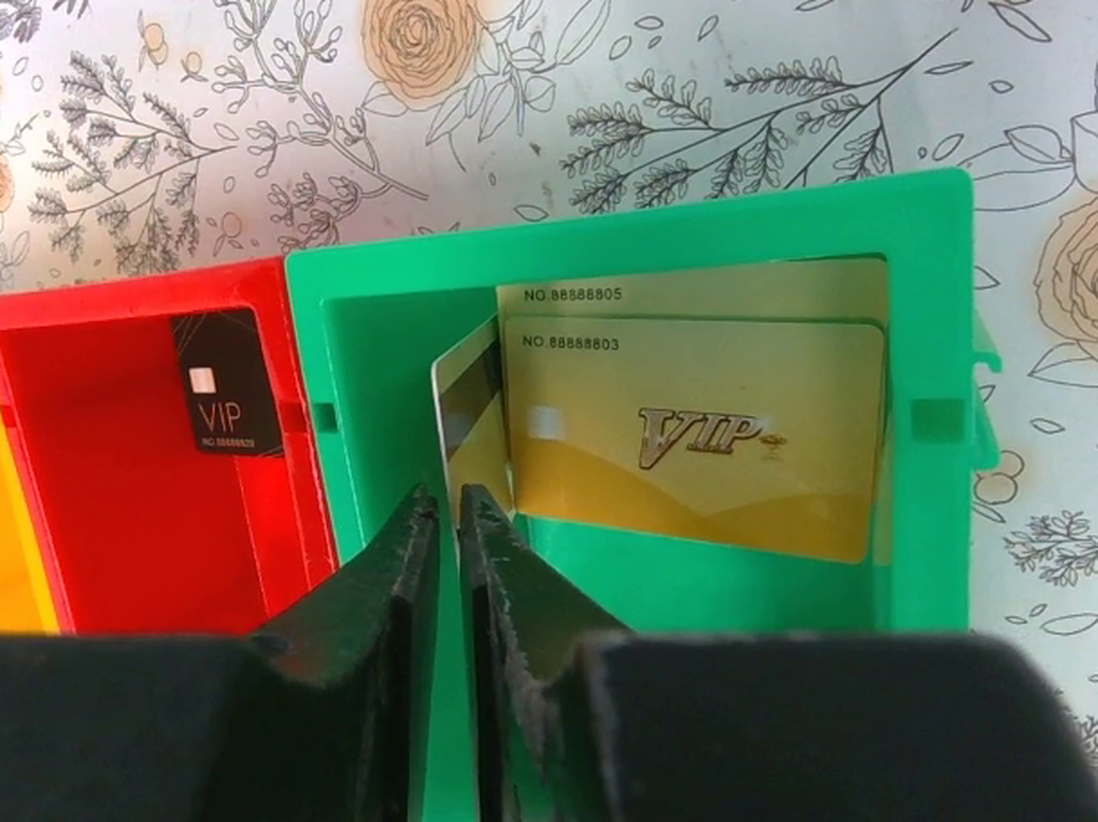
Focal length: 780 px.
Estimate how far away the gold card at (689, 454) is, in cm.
19.3
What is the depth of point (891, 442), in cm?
11.7
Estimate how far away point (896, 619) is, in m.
0.122
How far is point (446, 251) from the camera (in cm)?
14.2
